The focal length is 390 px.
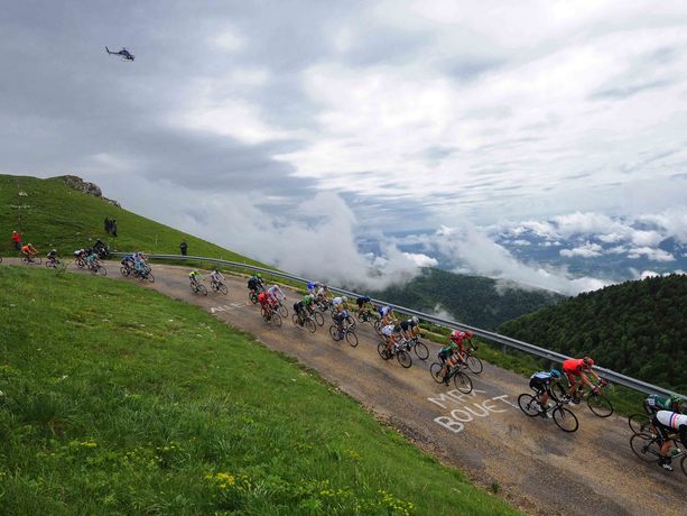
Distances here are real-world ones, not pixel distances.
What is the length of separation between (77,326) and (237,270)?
3161 cm

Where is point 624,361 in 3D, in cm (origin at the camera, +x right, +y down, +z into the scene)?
(4319, 1596, 5895)

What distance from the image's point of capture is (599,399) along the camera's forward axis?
1533 centimetres

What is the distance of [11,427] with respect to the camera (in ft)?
20.0

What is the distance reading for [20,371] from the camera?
28.1 feet

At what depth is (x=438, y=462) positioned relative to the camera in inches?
473

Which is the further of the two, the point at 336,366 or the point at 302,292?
the point at 302,292

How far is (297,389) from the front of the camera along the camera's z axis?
14.8 m

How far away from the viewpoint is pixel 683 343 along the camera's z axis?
56.3 meters

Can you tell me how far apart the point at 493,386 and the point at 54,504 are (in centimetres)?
1718

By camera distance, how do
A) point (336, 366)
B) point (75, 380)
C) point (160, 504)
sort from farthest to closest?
point (336, 366)
point (75, 380)
point (160, 504)

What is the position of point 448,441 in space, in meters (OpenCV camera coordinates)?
(3.68, 6.40, 13.47)

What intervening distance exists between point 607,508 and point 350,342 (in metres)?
14.7

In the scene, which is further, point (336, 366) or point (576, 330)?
point (576, 330)

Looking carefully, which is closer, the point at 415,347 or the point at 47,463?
the point at 47,463

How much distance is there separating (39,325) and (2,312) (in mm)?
1304

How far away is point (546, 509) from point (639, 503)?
2.65 m

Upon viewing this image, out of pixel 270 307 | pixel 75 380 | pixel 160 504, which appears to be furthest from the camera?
pixel 270 307

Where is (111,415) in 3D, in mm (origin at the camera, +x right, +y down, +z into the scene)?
(-4394, 2990, 7408)

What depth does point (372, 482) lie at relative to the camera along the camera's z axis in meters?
6.77

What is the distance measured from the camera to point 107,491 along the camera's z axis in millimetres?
5066

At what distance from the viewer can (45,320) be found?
44.5ft

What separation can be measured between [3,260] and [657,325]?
91.9 metres
